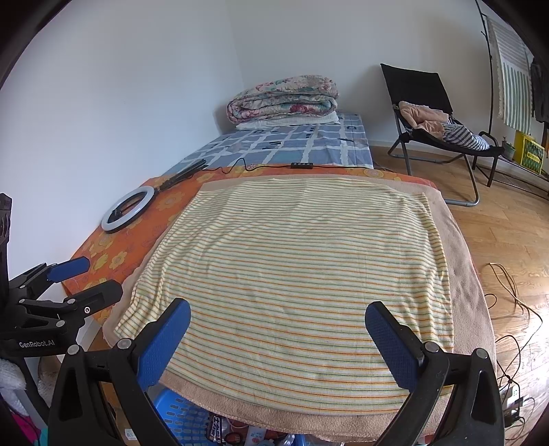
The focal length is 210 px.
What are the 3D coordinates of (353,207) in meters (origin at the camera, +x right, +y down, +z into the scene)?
(0.158, -0.063, 0.409)

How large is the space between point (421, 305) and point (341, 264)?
14.1cm

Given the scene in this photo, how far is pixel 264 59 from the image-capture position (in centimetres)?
133.6

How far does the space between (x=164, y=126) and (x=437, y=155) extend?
6.561ft

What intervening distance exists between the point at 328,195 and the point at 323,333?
1.002 feet

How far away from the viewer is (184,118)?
1.02 metres

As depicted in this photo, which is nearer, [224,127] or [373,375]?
[373,375]

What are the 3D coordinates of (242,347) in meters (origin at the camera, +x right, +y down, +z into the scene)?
(-0.043, 0.139, 0.241)

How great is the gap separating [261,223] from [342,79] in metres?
1.63

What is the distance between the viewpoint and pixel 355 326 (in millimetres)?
236

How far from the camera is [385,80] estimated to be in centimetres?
115.6

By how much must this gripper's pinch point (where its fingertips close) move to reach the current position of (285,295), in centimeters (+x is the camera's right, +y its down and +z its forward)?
(1.2, 4.4, 16.1)

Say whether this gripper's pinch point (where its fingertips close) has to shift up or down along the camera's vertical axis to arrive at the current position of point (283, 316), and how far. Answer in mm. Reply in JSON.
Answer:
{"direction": "down", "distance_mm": 66}

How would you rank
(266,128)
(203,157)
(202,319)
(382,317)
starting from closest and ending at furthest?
1. (382,317)
2. (202,319)
3. (203,157)
4. (266,128)

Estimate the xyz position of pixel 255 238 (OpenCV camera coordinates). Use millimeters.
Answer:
(-38, 1, 384)

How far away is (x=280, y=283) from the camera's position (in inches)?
12.05

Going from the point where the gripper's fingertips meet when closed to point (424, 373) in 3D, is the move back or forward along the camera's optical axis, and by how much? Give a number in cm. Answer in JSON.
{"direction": "back", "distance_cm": 8.1}

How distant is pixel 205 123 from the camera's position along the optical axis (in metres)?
1.21

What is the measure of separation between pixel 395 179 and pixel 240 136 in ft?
3.27

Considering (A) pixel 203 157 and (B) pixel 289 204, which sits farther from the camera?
(A) pixel 203 157

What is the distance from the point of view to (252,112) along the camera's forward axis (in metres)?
1.20

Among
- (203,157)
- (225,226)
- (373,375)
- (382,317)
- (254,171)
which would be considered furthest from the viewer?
(203,157)

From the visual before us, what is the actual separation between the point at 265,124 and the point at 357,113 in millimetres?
822

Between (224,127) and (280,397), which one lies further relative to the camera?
(224,127)

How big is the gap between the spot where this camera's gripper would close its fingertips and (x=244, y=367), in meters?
0.16

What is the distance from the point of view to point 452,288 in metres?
0.24

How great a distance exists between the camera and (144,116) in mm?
757
